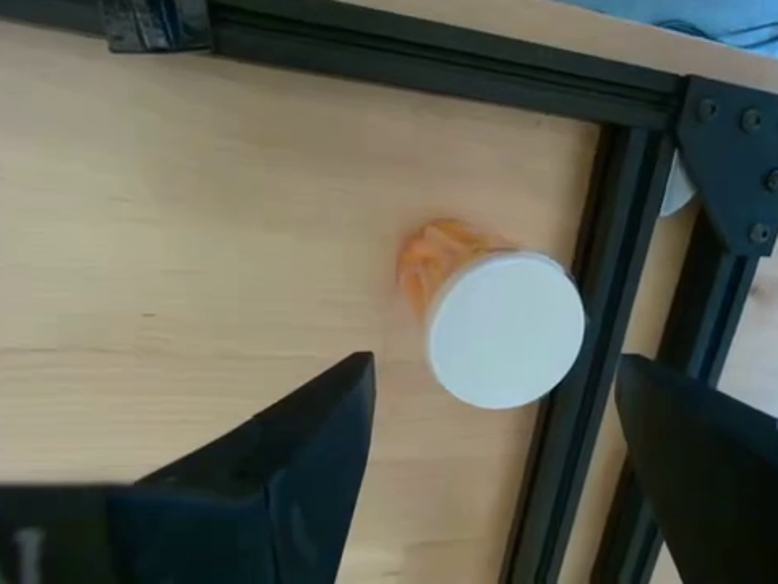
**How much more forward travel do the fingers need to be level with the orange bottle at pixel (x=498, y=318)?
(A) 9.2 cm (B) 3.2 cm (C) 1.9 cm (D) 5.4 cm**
B

